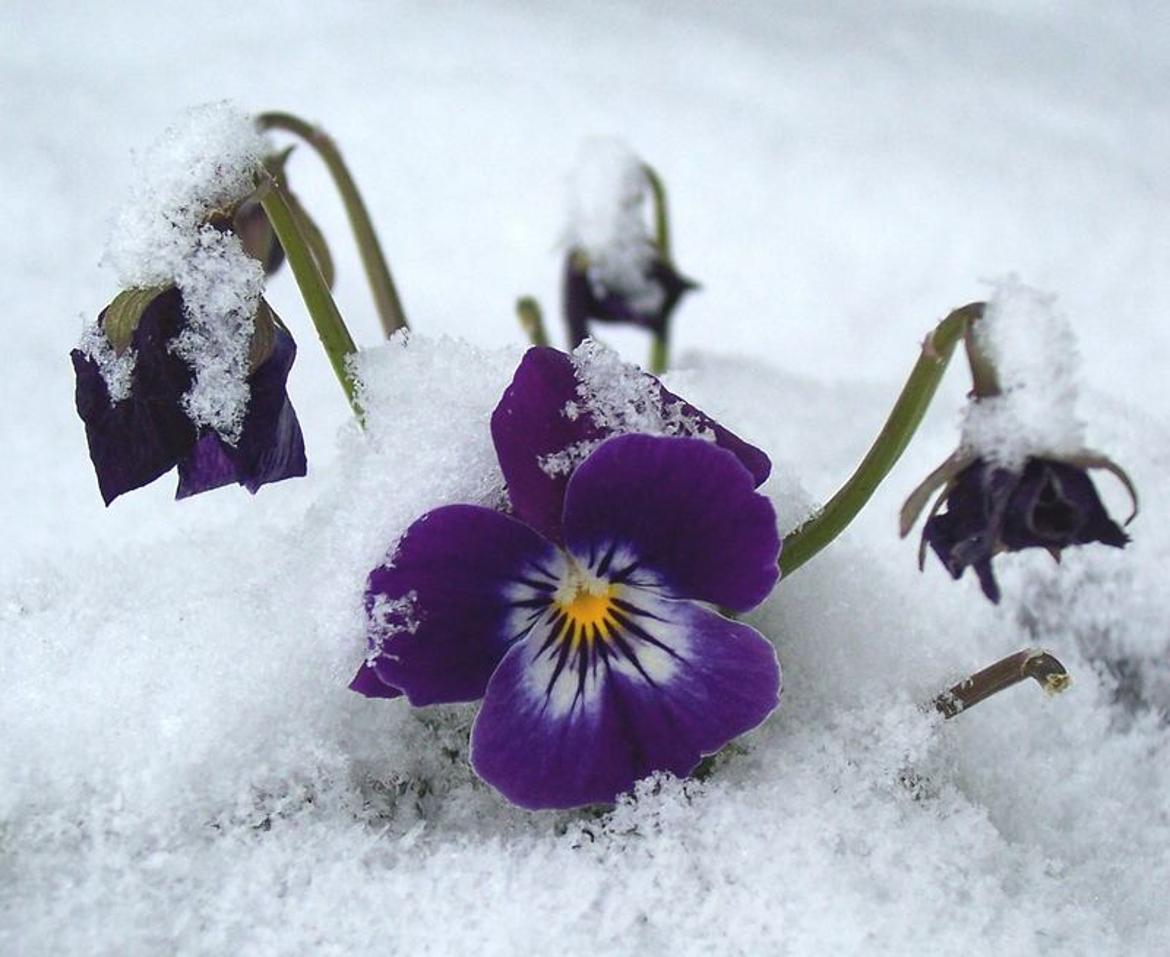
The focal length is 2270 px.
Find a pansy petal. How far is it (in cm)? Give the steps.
Position in the image: (620, 706)
Edges: (471, 755), (772, 653)
Span in pixels = √((772 − 471)² + (755 − 653)²) = 318 px
Physical span ≈ 2.9 cm
Distance from the camera = focal length × physical span / span in pixels = 2270 × 2.9 / 318 = 20.7 cm
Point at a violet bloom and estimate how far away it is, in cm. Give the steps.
Position in the image: (585, 603)
Edges: (471, 761), (739, 441)
Span in pixels = √((739 − 471)² + (761 − 441)²) = 417 px
Physical span ≈ 3.8 cm
Distance from the camera = focal length × physical span / span in pixels = 2270 × 3.8 / 417 = 20.7 cm
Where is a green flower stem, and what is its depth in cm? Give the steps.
Position in the image: (882, 444)
Edges: (789, 572), (979, 303)
Span in pixels = √((979 − 789)² + (572 − 303)²) = 329 px
Physical span ≈ 3.1 cm
Distance from the camera = focal length × physical span / span in pixels = 2270 × 3.1 / 329 = 21.4 cm
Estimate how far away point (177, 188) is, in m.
0.218
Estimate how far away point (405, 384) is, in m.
0.224
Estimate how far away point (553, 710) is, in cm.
20.9
